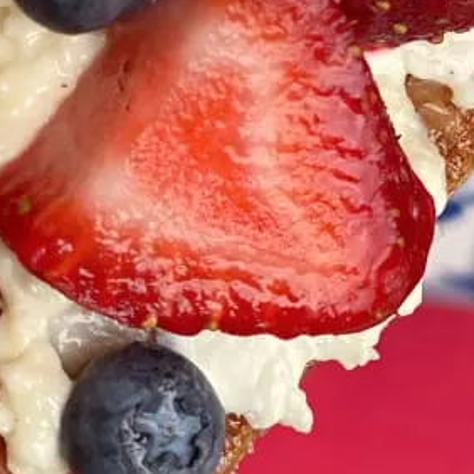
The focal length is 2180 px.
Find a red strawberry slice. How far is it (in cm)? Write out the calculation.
Position in the image: (222, 162)
Opposite edges: (0, 232), (384, 108)
Size in pixels = √((384 - 0)² + (232 - 108)²) = 404 px
Physical size ≈ 3.0 cm
Distance from the camera = focal length · physical size / size in pixels = 2180 · 3.0 / 404 = 16.2 cm
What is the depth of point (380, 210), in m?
0.168
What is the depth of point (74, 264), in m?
0.165
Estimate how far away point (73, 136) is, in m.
0.167
